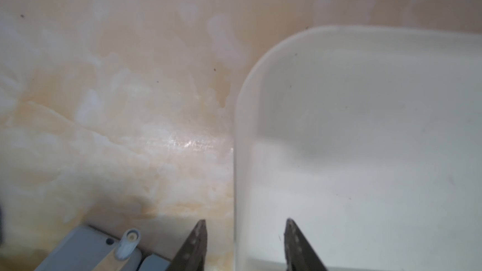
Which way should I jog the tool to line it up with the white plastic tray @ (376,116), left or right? right
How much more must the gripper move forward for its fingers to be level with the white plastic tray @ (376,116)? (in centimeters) 3.0
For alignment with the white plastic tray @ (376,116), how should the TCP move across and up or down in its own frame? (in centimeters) 6.9 right and 4.9 up
